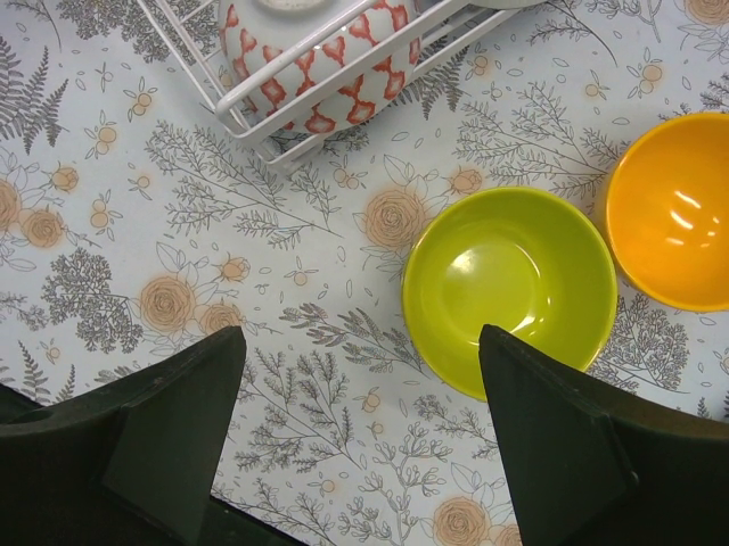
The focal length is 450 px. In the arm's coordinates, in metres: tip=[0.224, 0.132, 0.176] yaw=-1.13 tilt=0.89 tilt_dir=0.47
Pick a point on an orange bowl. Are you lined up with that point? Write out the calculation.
Orange bowl: at (666, 213)
Where the gripper would land if it went straight down: (373, 309)
Gap right in the image ≈ 0.190 m
Gap up in the image ≈ 0.064 m
Image right, in the arm's axes = (cos(yaw), sin(yaw)) = (cos(-1.13), sin(-1.13)) = (0.427, -0.904)
Image up, in the arm's axes = (-sin(yaw), cos(yaw)) = (0.904, 0.427)
Move = gap right · image right + gap up · image up = 0.190 · (0.427, -0.904) + 0.064 · (0.904, 0.427) = (0.139, -0.144) m
Goal = tip + move = (0.224, 0.132) + (0.139, -0.144) = (0.363, -0.012) m
Length of the move = √(0.139² + (-0.144)²) = 0.200 m
Lined up (within 0.02 m)? 0.200 ≥ 0.02, so no
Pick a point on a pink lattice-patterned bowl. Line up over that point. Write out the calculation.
Pink lattice-patterned bowl: at (259, 29)
Where the gripper would land if it went straight down: (373, 309)
Gap right in the image ≈ -0.052 m
Gap up in the image ≈ 0.140 m
Image right, in the arm's axes = (cos(yaw), sin(yaw)) = (cos(-1.13), sin(-1.13)) = (0.427, -0.904)
Image up, in the arm's axes = (-sin(yaw), cos(yaw)) = (0.904, 0.427)
Move = gap right · image right + gap up · image up = -0.052 · (0.427, -0.904) + 0.140 · (0.904, 0.427) = (0.104, 0.107) m
Goal = tip + move = (0.224, 0.132) + (0.104, 0.107) = (0.328, 0.239) m
Length of the move = √(0.104² + 0.107²) = 0.149 m
Lined up before moving (within 0.02 m)? 0.149 ≥ 0.02, so no
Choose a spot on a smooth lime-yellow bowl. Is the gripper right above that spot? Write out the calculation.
Smooth lime-yellow bowl: at (513, 258)
Where the gripper would land if it went straight down: (373, 309)
Gap right in the image ≈ 0.086 m
Gap up in the image ≈ 0.033 m
Image right, in the arm's axes = (cos(yaw), sin(yaw)) = (cos(-1.13), sin(-1.13)) = (0.427, -0.904)
Image up, in the arm's axes = (-sin(yaw), cos(yaw)) = (0.904, 0.427)
Move = gap right · image right + gap up · image up = 0.086 · (0.427, -0.904) + 0.033 · (0.904, 0.427) = (0.067, -0.064) m
Goal = tip + move = (0.224, 0.132) + (0.067, -0.064) = (0.291, 0.068) m
Length of the move = √(0.067² + (-0.064)²) = 0.093 m
Lined up (within 0.02 m)? 0.093 ≥ 0.02, so no
